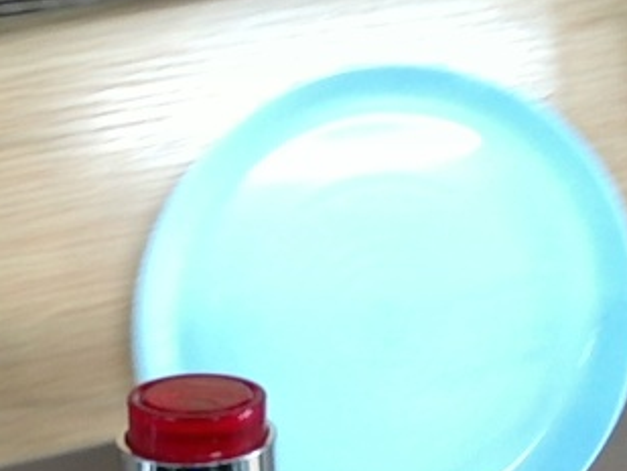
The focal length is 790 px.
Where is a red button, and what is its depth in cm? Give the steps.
Position in the image: (193, 419)
Edge pixels: (128, 419), (264, 419)
Apparent size = 264 - 128 = 136 px
True size ≈ 2.2 cm
Distance from the camera = focal length * true size / apparent size = 790 * 2.2 / 136 = 12.8 cm
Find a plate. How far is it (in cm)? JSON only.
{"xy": [400, 250], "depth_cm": 29.3}
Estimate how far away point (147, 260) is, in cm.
27.0
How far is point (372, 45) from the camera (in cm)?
28.4
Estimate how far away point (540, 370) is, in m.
0.305
